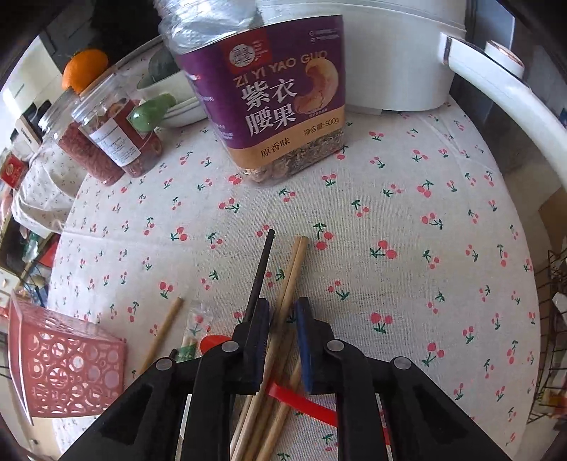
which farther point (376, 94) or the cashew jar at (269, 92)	Point (376, 94)
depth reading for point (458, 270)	11.3 cm
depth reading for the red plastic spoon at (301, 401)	9.6 cm
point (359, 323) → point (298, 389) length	5.2 cm
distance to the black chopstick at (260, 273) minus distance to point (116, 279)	-2.1 cm
